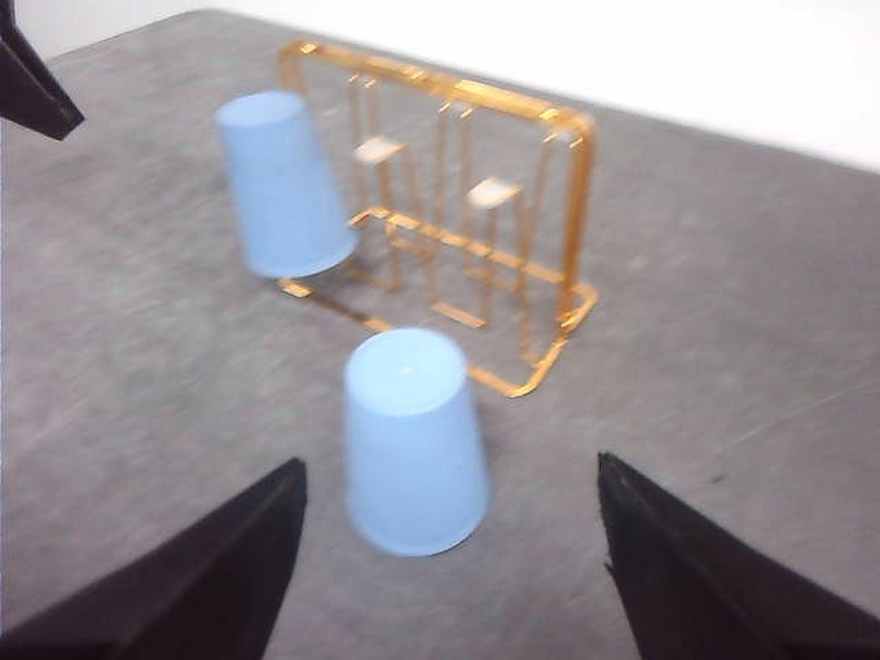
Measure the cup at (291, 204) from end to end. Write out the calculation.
Physical size ≈ 12.2 cm
Opposite edges: (267, 91), (306, 273)
Apparent size = √((306 − 267)² + (273 − 91)²) = 186 px
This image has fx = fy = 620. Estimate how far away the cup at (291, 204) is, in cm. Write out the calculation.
Depth = focal length × physical size ÷ apparent size = 620 × 12.2 ÷ 186 = 40.7 cm
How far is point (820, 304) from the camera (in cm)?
47.3
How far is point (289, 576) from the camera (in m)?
0.11
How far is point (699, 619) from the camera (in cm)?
8.4
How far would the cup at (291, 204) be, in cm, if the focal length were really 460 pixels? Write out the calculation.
Depth = focal length × physical size ÷ apparent size = 460 × 12.2 ÷ 186 = 30.2 cm
